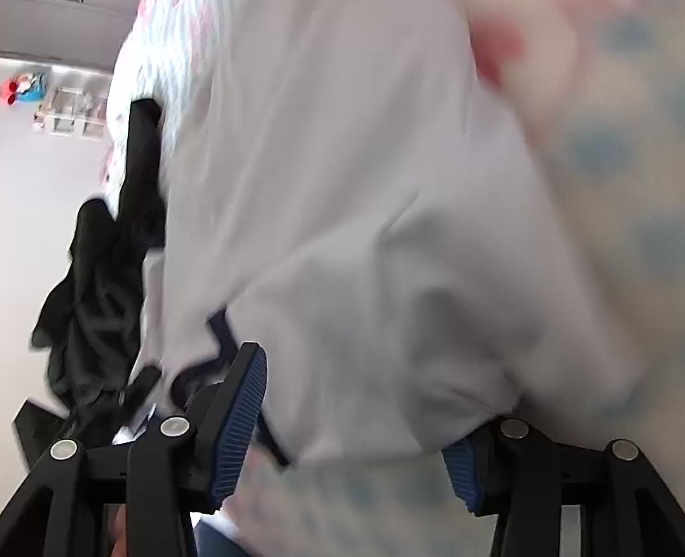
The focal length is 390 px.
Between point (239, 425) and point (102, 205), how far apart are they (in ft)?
1.640

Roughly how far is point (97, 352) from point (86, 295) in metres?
0.069

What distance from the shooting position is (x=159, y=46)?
602mm

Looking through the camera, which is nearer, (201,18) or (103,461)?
(103,461)

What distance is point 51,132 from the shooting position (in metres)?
1.896

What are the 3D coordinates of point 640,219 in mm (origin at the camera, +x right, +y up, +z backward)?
(61, 11, -63)

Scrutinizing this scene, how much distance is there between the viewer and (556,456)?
68 mm

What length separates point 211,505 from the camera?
65 millimetres

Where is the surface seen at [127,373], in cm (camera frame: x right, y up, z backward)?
(-25.2, -11.5, -40.3)

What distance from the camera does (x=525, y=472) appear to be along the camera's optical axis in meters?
0.065

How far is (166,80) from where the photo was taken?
1.717ft

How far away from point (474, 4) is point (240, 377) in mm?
132

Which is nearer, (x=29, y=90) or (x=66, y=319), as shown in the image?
(x=66, y=319)

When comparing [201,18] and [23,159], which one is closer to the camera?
[201,18]

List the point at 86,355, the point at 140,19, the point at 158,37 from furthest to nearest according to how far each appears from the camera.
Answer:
the point at 140,19 → the point at 158,37 → the point at 86,355

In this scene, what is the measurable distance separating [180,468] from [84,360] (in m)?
0.423

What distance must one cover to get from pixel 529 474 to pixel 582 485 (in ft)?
0.049

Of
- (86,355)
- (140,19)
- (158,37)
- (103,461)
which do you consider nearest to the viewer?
(103,461)

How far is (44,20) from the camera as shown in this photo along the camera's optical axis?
61.51 inches

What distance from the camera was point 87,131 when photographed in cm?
204.3

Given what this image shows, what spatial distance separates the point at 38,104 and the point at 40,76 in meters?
0.224

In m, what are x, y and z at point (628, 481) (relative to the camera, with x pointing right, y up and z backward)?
(0.058, -0.042, -0.056)

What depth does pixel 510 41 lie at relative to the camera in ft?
0.285
